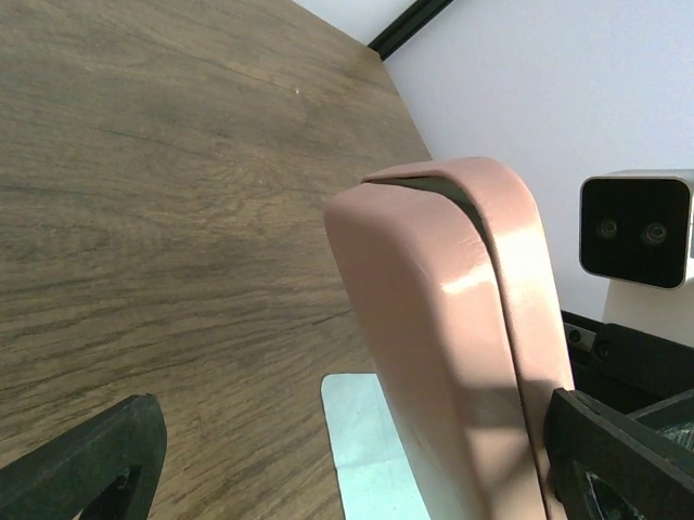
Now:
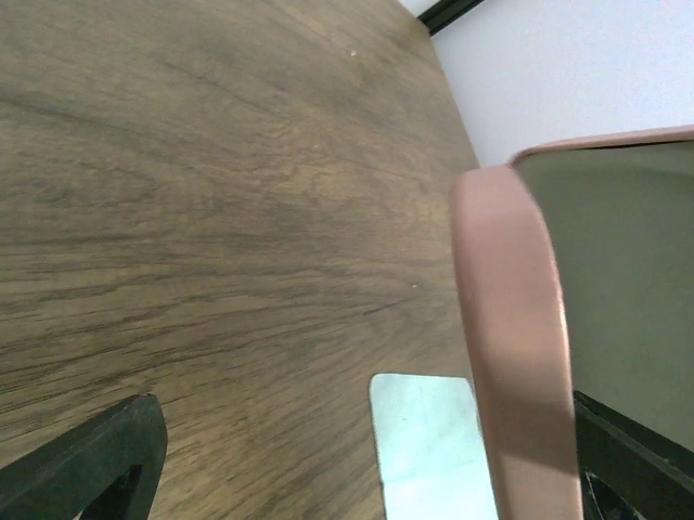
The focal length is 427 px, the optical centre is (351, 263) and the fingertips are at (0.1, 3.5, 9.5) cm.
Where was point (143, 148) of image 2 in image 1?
[96, 206]
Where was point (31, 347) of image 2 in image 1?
[10, 372]
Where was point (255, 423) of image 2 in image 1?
[208, 422]
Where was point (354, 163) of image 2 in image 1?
[300, 191]
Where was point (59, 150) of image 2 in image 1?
[24, 217]
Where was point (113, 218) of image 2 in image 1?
[73, 265]
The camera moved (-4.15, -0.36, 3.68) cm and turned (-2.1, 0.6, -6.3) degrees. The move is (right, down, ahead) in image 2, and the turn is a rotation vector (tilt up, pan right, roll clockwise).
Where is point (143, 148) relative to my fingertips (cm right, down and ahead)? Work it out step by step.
Match in image 1: (96, 206)
Lens distortion: small
Without the rotation = (96, 206) rotated by (2.1, -0.6, 6.3) degrees = (97, 161)
Shift in x = 97 - 143 = -46 px
Pixels from centre = 97 - 351 = -254 px
Depth = (focal length * move right - pixels from centre * move ahead) / shift = (427 * (-4.15) - (-254) * 3.68) / (-46) = (-1772.05 - (-934.72)) / (-46) = -837.33 / (-46) = 18.2 cm
Right of the camera ≈ -9.0 cm
Down from the camera ≈ -5.0 cm
From the fingertips = (right, down, depth) - fingertips = (-9.0, -5.0, 18.2) - (0.1, 3.5, 9.5) = (-9.1, -8.5, 8.7) cm
Between the fingers? no
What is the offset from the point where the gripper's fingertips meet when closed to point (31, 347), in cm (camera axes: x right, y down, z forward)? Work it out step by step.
Match in image 1: (10, 372)
Lens distortion: small
Without the rotation = (10, 372) rotated by (2.1, -0.6, 6.3) degrees = (-4, 318)
Shift in x = -4 - 31 = -35 px
Pixels from centre = -4 - 351 = -355 px
Depth = (focal length * move right - pixels from centre * move ahead) / shift = (427 * (-4.15) - (-355) * 3.68) / (-35) = (-1772.05 - (-1306.4)) / (-35) = -465.65 / (-35) = 13.3 cm
Right of the camera ≈ -10.2 cm
Down from the camera ≈ 2.6 cm
From the fingertips = (right, down, depth) - fingertips = (-10.2, 2.6, 13.3) - (0.1, 3.5, 9.5) = (-10.3, -0.9, 3.8) cm
Between the fingers? no
